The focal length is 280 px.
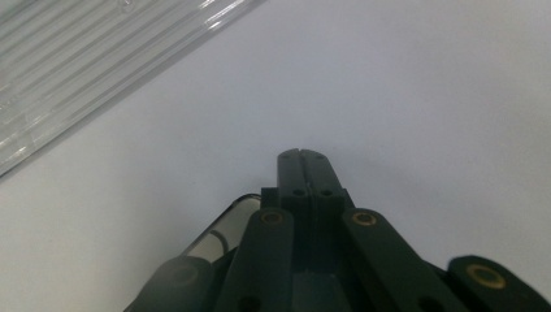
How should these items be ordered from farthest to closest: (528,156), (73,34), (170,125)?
(73,34)
(170,125)
(528,156)

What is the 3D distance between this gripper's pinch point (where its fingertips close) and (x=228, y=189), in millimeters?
29

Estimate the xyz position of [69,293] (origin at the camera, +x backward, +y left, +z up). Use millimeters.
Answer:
(-119, 87, -58)

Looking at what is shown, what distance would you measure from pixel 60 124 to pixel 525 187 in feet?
0.652

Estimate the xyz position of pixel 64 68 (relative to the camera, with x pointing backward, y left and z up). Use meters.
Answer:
(-0.146, 0.109, 0.045)

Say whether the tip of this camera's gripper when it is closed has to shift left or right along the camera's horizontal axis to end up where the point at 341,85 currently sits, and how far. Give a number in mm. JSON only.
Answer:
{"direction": "right", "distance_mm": 19}

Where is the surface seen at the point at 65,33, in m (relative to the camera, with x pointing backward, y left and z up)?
(-0.152, 0.113, 0.066)

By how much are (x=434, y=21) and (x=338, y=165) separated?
7.3 centimetres

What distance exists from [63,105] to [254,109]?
0.322ft

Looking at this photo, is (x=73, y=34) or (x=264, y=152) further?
(x=73, y=34)

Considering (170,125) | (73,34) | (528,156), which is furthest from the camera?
(73,34)

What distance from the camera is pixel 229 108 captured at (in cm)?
12.4

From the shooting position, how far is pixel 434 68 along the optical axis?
0.113 metres

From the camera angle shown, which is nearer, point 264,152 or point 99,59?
point 264,152

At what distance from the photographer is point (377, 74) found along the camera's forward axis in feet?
0.382

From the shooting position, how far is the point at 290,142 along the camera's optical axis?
11.7 cm

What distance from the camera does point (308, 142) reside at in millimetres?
116

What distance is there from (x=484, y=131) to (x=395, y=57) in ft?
0.144

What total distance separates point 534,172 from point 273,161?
0.094 m

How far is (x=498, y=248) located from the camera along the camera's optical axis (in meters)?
0.096

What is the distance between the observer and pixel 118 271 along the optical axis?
0.117 meters

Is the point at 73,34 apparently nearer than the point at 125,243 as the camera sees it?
No

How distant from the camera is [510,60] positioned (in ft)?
0.356

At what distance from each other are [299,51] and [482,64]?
0.239 ft

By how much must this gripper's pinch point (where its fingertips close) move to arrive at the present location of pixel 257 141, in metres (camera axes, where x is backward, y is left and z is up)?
(-0.007, 0.016, 0.013)

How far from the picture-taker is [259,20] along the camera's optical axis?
0.430 feet

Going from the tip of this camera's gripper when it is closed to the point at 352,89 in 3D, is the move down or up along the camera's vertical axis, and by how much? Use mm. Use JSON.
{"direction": "up", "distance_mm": 34}
